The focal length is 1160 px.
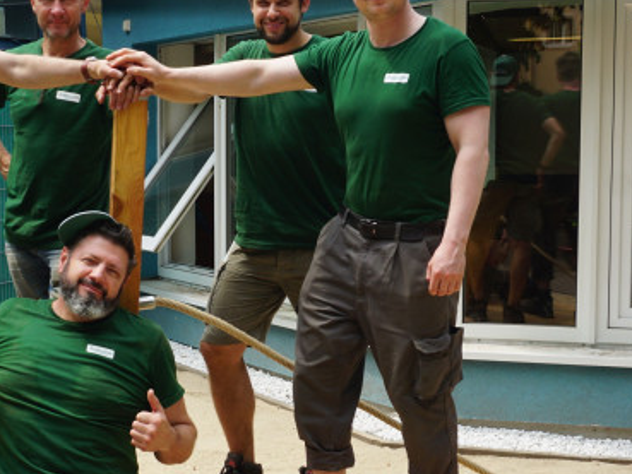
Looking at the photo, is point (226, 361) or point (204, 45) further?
point (204, 45)

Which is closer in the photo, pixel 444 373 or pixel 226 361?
pixel 444 373

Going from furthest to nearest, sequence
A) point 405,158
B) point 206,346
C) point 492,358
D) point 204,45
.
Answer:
point 204,45, point 492,358, point 206,346, point 405,158

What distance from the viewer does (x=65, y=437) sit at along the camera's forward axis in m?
3.33

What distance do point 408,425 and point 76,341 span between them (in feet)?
3.47

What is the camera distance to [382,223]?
357cm

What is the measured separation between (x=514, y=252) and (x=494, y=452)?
1.16 meters

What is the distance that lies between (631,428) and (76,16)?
12.2 ft

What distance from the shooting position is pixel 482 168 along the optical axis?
3.42 m

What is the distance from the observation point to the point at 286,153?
409cm

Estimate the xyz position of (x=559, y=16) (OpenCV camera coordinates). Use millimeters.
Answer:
(1297, -1183, 6393)

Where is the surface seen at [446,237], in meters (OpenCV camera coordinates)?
(0.37, 0.00, 3.39)

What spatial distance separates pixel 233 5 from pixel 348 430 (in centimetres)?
463

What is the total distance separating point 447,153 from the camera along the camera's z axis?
3.59 metres

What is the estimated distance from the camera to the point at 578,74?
21.0ft

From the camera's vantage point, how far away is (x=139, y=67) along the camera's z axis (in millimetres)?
3638

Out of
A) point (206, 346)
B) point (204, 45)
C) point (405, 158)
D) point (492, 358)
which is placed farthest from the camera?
point (204, 45)

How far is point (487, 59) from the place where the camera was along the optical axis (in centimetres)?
647

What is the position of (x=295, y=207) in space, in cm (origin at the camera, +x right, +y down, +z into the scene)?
(-7, -10, 412)

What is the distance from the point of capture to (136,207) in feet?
12.0

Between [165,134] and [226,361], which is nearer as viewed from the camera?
[226,361]

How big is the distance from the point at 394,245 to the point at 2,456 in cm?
134

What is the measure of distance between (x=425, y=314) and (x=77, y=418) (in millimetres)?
1081
